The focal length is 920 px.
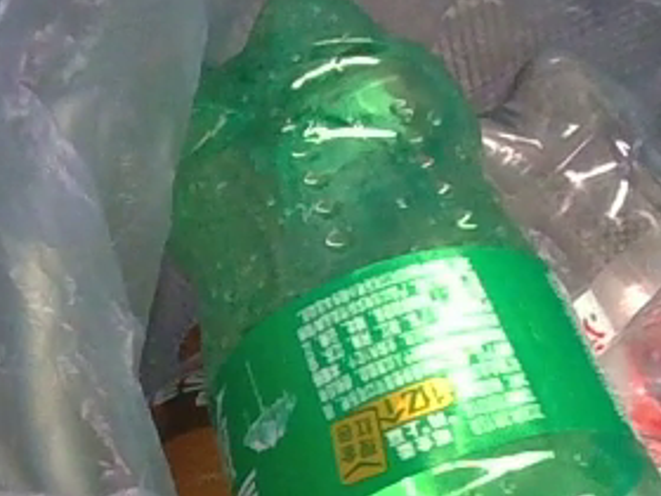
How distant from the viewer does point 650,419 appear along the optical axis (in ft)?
0.65

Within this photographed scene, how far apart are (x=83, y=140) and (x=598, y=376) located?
77mm

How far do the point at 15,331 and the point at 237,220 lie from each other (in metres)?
0.05

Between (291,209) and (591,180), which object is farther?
(591,180)

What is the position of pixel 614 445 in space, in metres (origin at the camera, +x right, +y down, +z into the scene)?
(0.038, 0.026, 0.119)

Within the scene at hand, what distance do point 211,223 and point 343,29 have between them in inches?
1.62

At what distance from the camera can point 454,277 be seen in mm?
127

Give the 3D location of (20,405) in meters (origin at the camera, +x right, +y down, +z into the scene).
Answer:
(-0.032, 0.017, 0.098)

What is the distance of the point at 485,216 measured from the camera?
5.45 inches

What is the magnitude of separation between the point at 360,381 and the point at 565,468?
0.03 m

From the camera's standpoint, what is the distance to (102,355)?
0.341 feet

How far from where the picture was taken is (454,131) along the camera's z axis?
0.15 m

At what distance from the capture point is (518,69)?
0.25 metres

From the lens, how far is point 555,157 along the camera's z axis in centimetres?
23.6

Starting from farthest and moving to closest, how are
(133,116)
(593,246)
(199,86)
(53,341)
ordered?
(593,246)
(199,86)
(133,116)
(53,341)

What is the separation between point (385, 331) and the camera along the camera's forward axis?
123 millimetres

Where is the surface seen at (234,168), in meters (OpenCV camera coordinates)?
(-0.015, -0.012, 0.146)

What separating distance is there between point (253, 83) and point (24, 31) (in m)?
0.05

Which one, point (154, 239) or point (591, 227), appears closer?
point (154, 239)

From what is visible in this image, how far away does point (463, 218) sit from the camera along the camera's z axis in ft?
0.45

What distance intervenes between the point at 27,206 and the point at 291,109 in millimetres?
53

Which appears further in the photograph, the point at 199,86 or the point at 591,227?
the point at 591,227

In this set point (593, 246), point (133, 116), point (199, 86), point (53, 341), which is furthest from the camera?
point (593, 246)
